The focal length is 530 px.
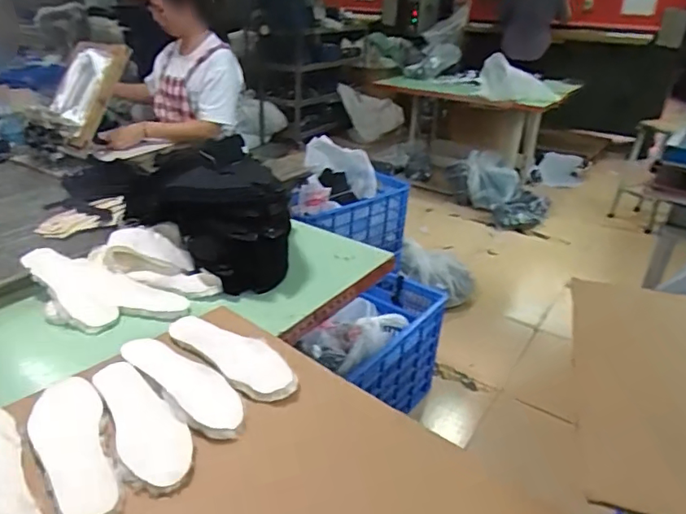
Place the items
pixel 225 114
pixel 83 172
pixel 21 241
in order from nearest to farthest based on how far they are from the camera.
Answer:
pixel 21 241, pixel 83 172, pixel 225 114

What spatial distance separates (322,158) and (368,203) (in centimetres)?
37.9

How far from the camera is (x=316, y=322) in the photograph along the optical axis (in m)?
1.05

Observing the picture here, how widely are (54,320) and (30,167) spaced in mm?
891

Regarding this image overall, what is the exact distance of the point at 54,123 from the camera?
1581 millimetres

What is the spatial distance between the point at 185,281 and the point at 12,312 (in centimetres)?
32.1

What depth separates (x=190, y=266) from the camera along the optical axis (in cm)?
110.3

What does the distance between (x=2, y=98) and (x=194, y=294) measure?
1274mm

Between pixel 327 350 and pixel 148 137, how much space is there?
37.31 inches

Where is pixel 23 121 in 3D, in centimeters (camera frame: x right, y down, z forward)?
(-106.0, -44.9, 172.0)

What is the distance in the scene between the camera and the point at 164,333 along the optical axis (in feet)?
3.12

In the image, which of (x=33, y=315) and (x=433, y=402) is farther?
(x=433, y=402)

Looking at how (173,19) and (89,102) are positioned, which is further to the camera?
(173,19)

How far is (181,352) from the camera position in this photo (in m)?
0.90

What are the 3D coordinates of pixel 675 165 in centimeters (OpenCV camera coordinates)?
(98.5, -27.2, 159.8)

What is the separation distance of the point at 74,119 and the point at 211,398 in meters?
1.26

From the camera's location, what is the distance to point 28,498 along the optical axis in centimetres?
63.2

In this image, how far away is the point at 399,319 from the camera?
167.0 centimetres

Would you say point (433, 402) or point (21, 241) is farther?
point (433, 402)

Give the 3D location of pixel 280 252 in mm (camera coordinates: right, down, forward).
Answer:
(-127, -9, 1068)

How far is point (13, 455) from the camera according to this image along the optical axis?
69.4 cm

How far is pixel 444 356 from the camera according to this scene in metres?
2.38

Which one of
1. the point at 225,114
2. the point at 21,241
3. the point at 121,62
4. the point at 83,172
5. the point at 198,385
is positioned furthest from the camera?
the point at 225,114
